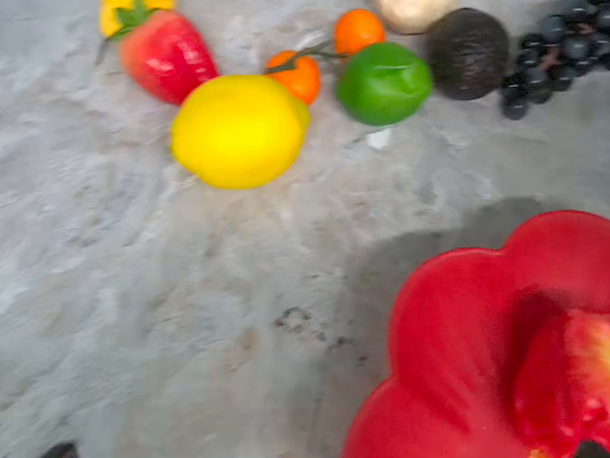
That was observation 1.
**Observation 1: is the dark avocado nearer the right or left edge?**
right

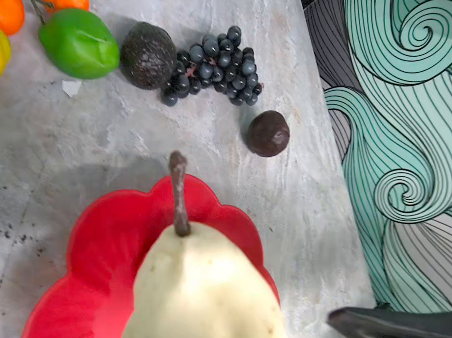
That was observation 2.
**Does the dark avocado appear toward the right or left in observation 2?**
left

